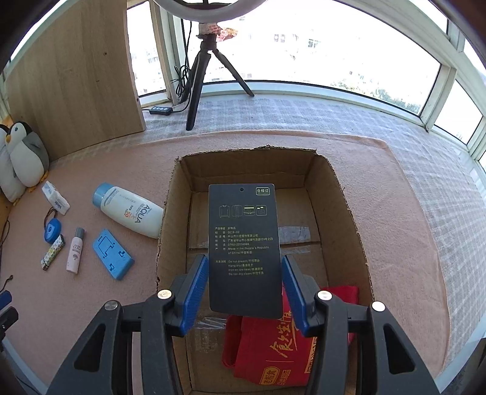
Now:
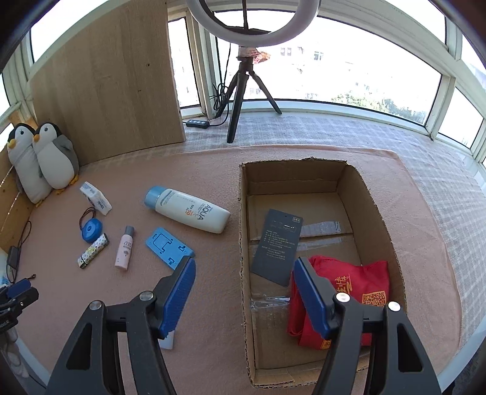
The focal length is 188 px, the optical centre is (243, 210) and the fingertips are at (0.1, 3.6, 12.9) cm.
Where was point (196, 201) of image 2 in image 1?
[136, 201]
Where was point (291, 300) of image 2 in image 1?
[226, 328]
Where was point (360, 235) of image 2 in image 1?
[328, 245]
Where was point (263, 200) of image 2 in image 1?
[209, 199]
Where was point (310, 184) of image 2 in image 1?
[270, 178]
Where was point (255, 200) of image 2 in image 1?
[201, 199]
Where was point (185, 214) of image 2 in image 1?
[124, 216]
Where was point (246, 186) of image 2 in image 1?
[189, 181]
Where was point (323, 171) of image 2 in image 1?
[285, 163]
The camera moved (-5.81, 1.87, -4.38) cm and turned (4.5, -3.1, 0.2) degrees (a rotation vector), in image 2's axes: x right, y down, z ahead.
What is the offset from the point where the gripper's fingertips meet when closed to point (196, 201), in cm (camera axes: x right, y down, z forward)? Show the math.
Match in image 1: (136, 201)
Lens distortion: too large to triangulate
Depth ≈ 26.3 cm
Right of the camera ≈ -6.9 cm
Down from the camera ≈ -1.3 cm
Offset = (right, down, depth) - fingertips = (-6.9, -1.3, 26.3) - (0.1, 3.6, 12.9) = (-7.0, -4.9, 13.4) cm
Between the fingers? no
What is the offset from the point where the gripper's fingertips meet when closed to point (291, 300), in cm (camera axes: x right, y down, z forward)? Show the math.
Match in image 1: (226, 328)
Lens distortion: too large to triangulate
Depth ≈ 17.8 cm
Right of the camera ≈ 5.0 cm
Down from the camera ≈ 9.5 cm
Offset = (right, down, depth) - fingertips = (5.0, 9.5, 17.8) - (0.1, 3.6, 12.9) = (4.9, 5.9, 4.9) cm
Between the fingers? no
